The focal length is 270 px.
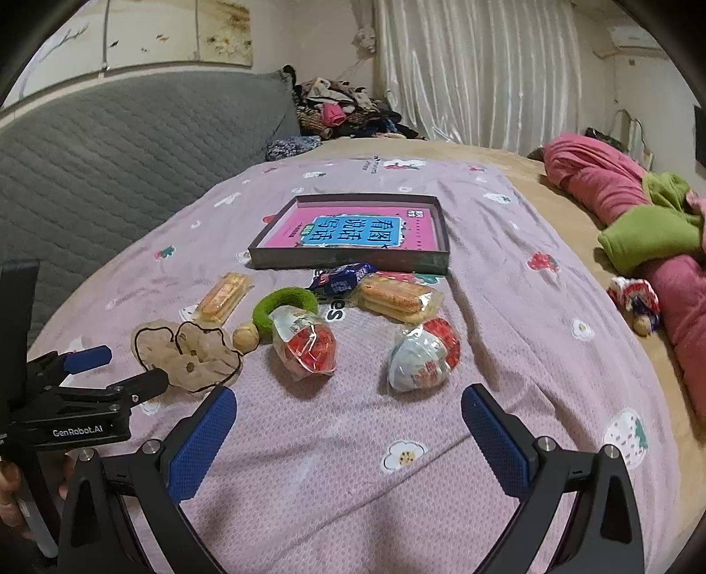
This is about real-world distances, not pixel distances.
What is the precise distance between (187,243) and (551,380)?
638mm

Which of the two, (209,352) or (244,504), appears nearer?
(244,504)

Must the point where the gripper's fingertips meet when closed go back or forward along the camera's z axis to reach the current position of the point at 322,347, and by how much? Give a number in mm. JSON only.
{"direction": "forward", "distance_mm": 86}

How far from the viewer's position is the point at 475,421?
9.3cm

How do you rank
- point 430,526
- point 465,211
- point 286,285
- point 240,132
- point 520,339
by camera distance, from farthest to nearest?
point 240,132 > point 465,211 > point 286,285 > point 520,339 > point 430,526

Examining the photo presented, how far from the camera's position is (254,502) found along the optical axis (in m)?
0.150

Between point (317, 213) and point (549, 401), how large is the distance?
512 mm

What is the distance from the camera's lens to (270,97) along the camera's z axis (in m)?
1.188

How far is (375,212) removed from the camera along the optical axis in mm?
518

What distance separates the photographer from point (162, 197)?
0.663m

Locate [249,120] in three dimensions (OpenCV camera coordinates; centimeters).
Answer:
(-50.1, -93.3, 103.9)

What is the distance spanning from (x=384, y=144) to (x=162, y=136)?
3.641 ft

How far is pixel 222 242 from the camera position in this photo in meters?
0.477

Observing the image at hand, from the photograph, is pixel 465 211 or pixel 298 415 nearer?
pixel 298 415

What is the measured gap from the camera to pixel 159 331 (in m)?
0.216

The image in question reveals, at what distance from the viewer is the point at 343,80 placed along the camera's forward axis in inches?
76.31

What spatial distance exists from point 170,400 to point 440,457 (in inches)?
9.88

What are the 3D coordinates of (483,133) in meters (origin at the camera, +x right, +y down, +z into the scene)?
(1.283, -1.686, 1.974)

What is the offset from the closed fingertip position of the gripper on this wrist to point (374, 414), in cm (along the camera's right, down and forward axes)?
(1.8, 4.6, 7.2)

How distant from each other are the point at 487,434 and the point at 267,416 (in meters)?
0.175

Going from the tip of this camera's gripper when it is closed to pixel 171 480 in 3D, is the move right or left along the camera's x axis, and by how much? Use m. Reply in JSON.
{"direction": "left", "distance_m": 0.051}

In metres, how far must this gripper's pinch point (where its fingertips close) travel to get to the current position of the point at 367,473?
0.092

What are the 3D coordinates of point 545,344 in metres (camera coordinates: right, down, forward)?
(0.207, 0.037, 0.232)

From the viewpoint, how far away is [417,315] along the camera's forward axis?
0.882ft

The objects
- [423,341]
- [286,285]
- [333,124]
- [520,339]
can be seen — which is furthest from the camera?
[333,124]

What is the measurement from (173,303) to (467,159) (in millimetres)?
1189

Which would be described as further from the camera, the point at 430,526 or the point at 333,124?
the point at 333,124
